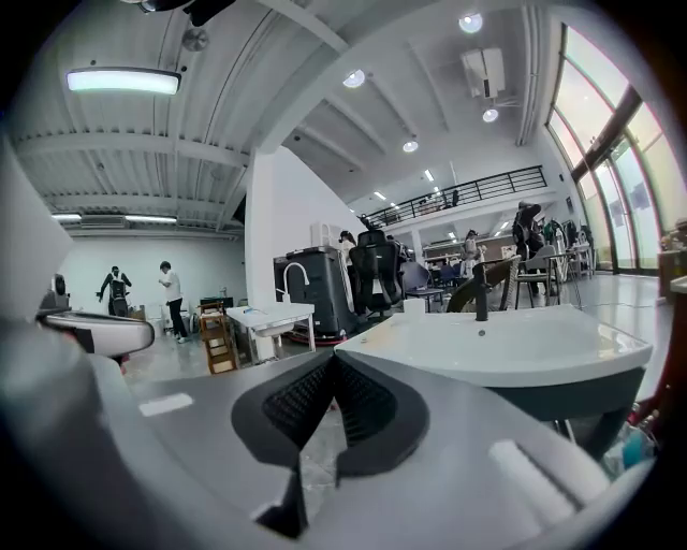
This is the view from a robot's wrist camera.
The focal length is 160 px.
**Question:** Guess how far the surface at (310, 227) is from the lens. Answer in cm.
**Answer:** 323.2 centimeters

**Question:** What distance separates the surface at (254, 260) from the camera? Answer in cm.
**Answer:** 151.8 centimeters

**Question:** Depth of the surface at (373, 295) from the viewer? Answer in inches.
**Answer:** 65.9 inches

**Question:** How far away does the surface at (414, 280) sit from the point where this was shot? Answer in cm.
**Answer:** 205.1 centimeters

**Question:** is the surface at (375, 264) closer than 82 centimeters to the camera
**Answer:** no

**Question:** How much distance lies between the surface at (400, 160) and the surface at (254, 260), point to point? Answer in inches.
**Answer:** 278.6 inches

